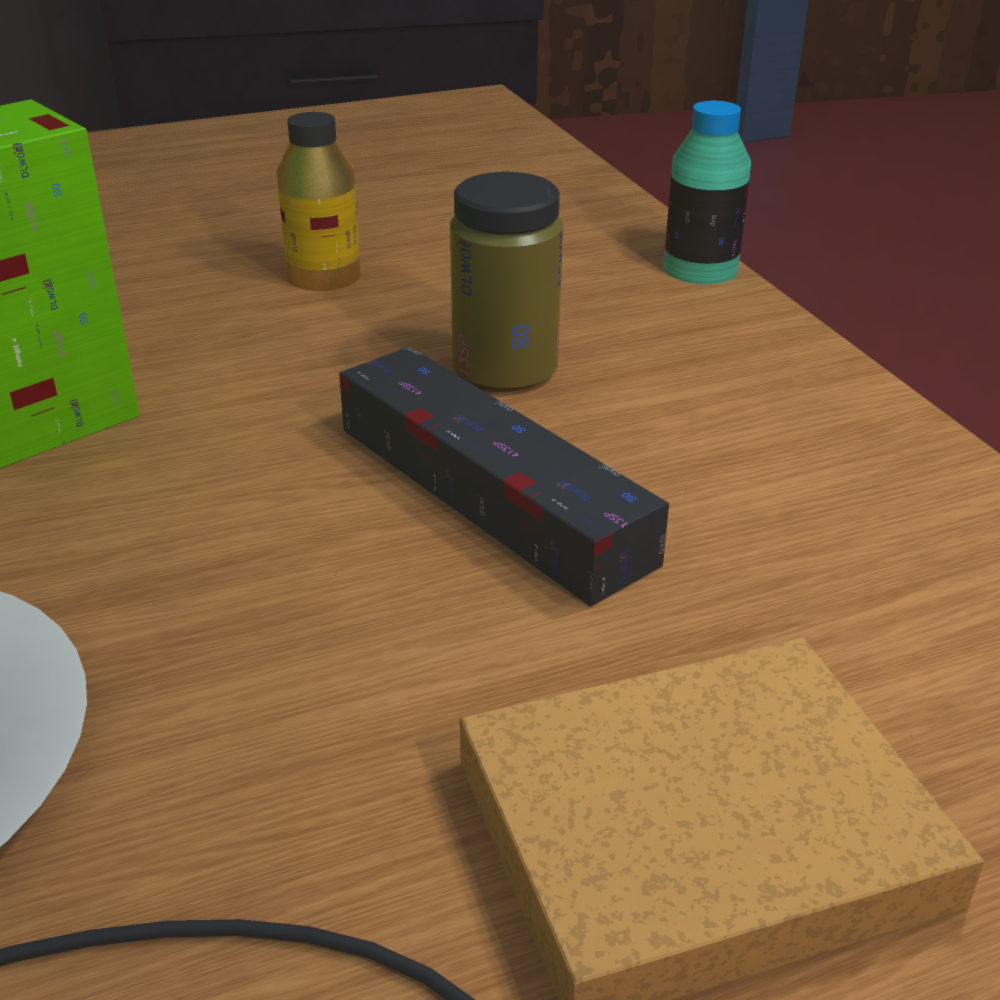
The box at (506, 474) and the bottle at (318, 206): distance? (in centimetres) about 30.2 centimeters
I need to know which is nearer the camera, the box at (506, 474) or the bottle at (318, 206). the box
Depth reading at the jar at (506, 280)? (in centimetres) about 67.6 centimeters
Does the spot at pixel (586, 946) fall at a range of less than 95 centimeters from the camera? yes
